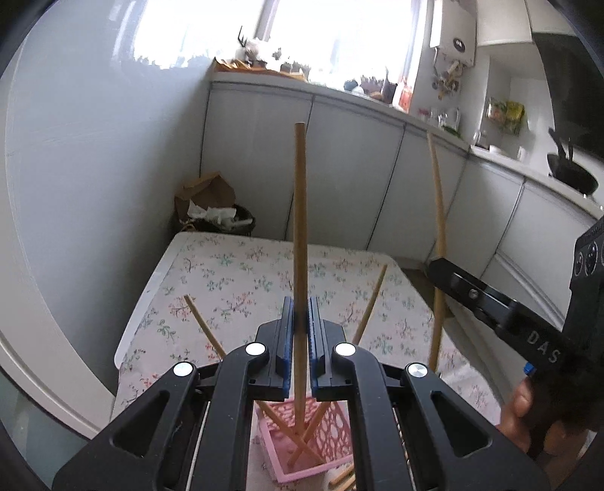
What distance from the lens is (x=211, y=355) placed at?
284mm

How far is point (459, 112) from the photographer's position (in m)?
1.084

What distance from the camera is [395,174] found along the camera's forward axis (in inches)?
35.72

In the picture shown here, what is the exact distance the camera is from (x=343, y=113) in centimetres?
77.0

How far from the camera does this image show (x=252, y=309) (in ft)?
1.244

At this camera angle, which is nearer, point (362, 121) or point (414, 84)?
point (362, 121)

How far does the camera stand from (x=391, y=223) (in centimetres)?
102.9

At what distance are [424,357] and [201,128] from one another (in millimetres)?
961

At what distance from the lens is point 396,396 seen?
0.063 meters

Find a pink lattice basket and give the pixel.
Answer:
[304,458]

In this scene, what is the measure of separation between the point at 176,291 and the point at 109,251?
17.5cm

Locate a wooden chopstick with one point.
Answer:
(300, 212)

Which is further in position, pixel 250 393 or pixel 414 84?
pixel 414 84

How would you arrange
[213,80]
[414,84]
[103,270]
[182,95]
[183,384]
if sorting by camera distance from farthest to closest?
[414,84] > [213,80] > [182,95] > [103,270] > [183,384]

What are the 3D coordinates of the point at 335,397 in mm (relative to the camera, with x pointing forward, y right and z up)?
(68, 12, -51)

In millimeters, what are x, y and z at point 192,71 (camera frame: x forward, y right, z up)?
(488, -327, 528)

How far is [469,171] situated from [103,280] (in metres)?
1.376

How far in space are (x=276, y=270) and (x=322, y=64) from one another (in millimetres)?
1378

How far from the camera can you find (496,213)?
70.3 cm
